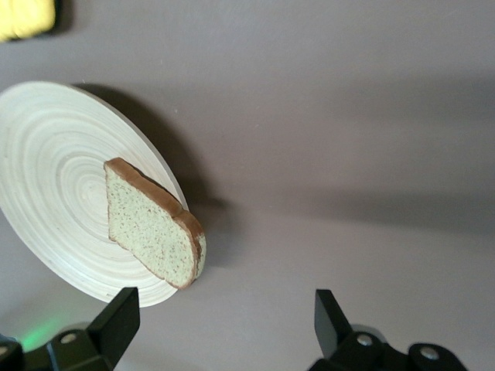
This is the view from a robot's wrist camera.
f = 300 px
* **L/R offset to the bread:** 8.8cm to the left
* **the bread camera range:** 30.4cm
